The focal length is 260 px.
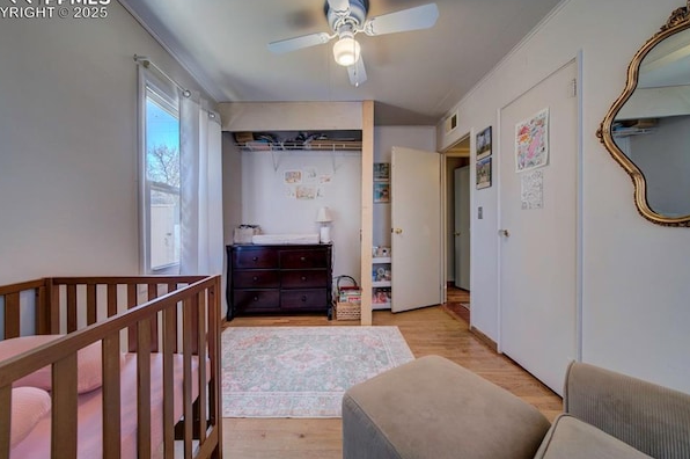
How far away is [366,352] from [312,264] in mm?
1118

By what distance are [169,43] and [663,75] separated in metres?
2.72

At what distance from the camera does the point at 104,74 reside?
4.38 feet

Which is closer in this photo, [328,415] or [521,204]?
[328,415]

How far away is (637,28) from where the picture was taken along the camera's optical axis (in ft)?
3.88

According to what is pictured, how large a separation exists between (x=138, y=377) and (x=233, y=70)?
225 centimetres

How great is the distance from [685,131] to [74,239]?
262 centimetres

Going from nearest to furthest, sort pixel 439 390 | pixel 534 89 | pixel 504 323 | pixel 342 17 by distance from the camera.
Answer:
pixel 439 390 → pixel 342 17 → pixel 534 89 → pixel 504 323

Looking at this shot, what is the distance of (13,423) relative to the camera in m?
0.58

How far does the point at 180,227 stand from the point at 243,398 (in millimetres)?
1298

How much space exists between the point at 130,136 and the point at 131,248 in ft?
2.21

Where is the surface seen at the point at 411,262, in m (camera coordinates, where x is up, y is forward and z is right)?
(-0.39, 3.15, 0.77)

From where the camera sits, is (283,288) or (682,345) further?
(283,288)

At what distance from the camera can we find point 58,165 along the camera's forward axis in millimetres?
1115

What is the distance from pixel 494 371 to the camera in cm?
191

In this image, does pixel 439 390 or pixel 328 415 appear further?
pixel 328 415

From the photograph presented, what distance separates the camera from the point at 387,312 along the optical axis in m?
3.13

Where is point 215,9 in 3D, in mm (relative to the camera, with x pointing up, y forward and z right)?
(1290, 1480, -764)

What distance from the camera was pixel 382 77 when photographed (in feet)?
7.41

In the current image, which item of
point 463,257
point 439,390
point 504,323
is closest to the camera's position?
point 439,390

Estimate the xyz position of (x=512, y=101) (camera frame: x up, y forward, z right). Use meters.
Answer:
(0.96, 1.99, 1.24)

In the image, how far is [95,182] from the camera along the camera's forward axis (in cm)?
128

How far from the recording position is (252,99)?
2.65 meters
